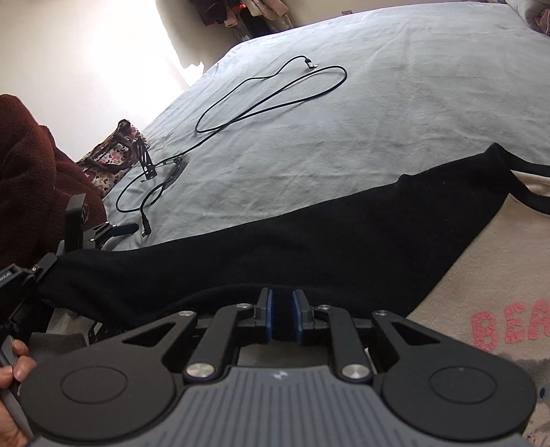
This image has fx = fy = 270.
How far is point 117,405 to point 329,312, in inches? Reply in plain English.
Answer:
The direct distance between point 117,405 and point 329,312 works out to 2.9 inches.
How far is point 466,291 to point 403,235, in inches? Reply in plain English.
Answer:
The direct distance between point 466,291 and point 403,235 works out to 2.5 inches.
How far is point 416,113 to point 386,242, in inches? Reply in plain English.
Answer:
The direct distance between point 416,113 and point 386,242 works out to 7.6 inches.
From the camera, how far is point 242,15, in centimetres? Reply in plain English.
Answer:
The camera sees point 242,15 at a depth of 166.6 centimetres.
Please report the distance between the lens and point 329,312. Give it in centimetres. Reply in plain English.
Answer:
Seen from the camera, point 329,312 lies at a depth of 9.1 centimetres.
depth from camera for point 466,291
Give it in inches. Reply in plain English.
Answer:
The range from the camera to point 466,291 is 5.2 inches.
